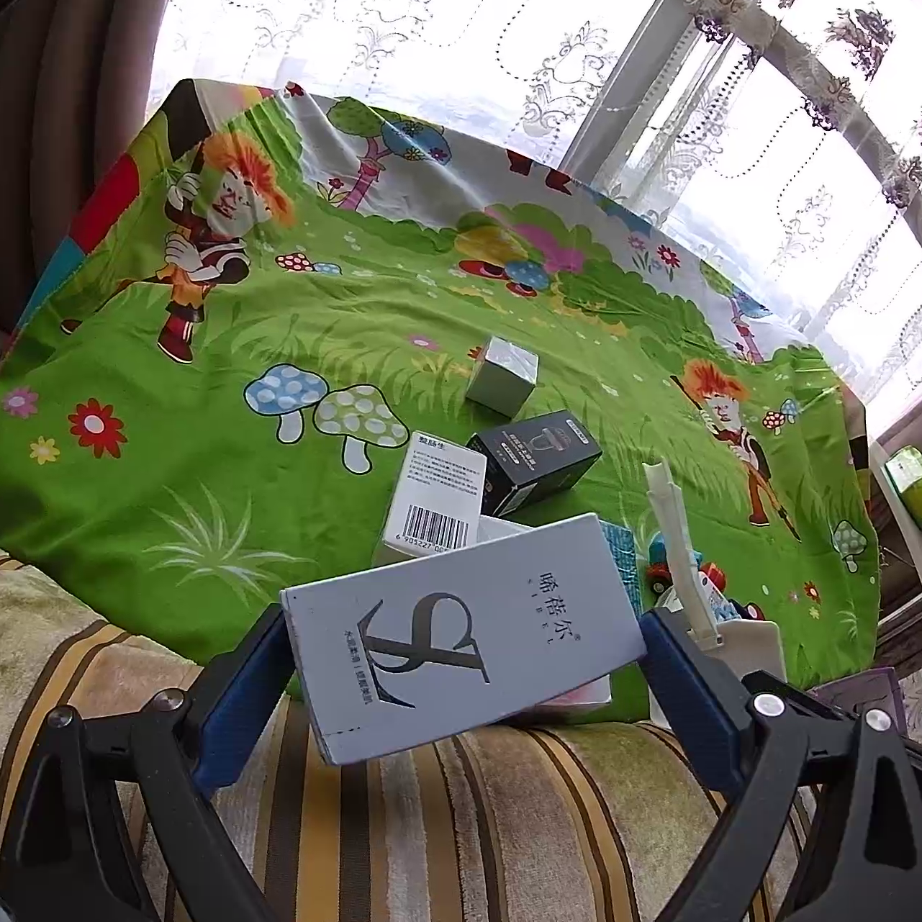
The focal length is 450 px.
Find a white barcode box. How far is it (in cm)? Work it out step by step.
Position in the image: (437, 501)
Edges: (392, 497), (478, 524)
Size in pixels = sqrt((478 - 392)^2 + (524 - 497)^2) = 90 px
Actual size: about 3.9 cm
Depth = focal length * actual size / size in pixels = 450 * 3.9 / 90 = 19.5 cm
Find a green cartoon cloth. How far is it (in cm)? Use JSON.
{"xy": [185, 439], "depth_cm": 19.3}
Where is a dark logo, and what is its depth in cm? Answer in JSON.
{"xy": [417, 651], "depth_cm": 9.1}
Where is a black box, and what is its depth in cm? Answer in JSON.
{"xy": [540, 455], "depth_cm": 24.5}
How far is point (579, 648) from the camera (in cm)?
9.7
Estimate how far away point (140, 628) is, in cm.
13.6
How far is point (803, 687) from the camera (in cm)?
27.0
